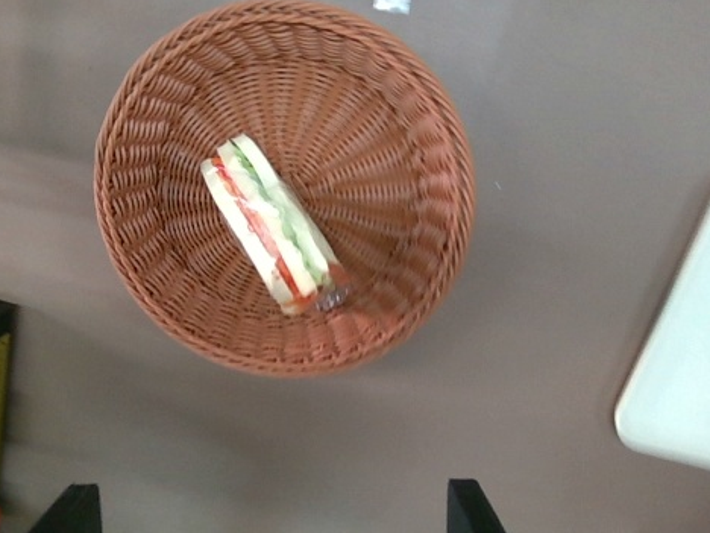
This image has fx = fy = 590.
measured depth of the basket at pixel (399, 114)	472 millimeters
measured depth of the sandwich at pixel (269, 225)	417 millimeters
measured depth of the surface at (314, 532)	613 millimeters
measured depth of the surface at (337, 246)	507 millimeters
